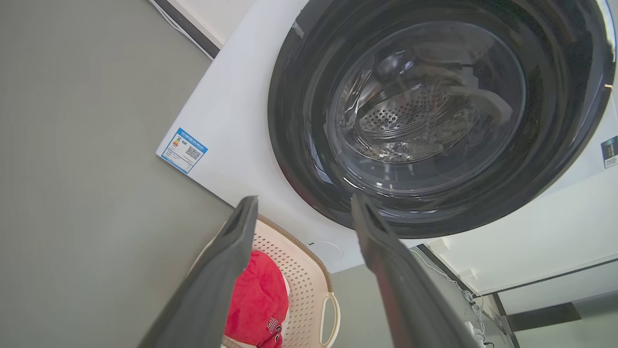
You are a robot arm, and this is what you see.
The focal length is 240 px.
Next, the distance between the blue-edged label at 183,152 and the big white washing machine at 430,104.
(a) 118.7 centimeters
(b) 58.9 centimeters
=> (b) 58.9 centimeters
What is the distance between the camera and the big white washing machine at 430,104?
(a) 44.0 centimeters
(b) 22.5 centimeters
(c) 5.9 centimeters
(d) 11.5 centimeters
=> (a) 44.0 centimeters
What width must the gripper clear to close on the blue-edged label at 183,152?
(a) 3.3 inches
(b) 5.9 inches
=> (a) 3.3 inches
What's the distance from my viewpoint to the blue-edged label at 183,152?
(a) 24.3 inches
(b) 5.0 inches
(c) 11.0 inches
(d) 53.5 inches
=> (a) 24.3 inches
